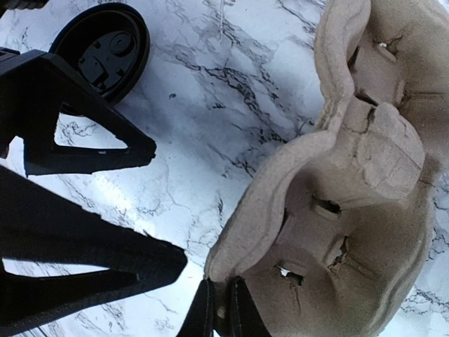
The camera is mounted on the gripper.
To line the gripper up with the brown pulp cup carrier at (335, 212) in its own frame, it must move twelve millimetres up.
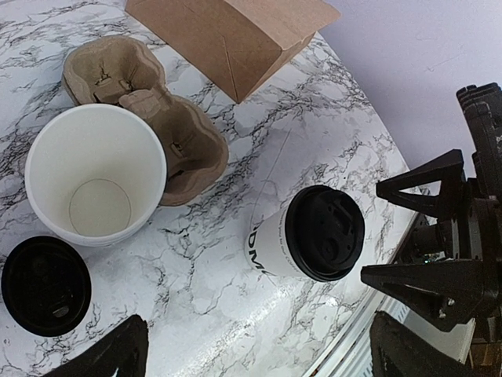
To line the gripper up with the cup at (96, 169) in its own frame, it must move seventeen millimetres up.
